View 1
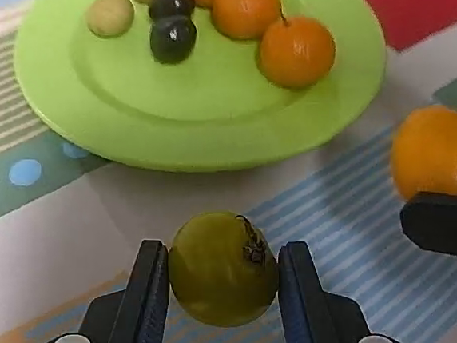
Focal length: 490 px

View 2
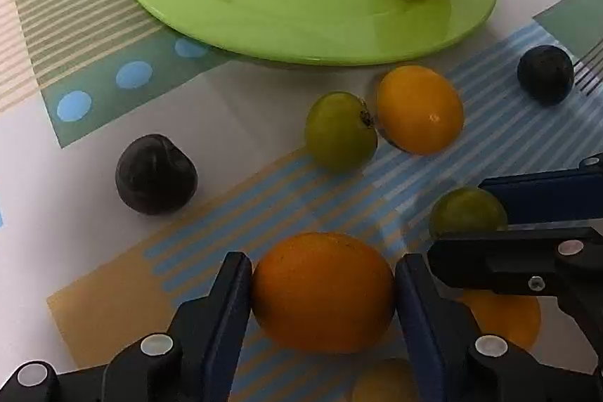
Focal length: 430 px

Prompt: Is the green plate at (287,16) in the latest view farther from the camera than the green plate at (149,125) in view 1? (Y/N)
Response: N

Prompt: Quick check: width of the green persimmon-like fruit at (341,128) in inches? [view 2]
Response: 1.0in

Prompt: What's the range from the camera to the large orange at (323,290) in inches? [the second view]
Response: 4.1in

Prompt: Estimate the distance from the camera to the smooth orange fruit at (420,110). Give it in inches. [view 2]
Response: 6.1in

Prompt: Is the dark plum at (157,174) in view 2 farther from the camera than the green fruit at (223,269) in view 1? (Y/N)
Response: Y

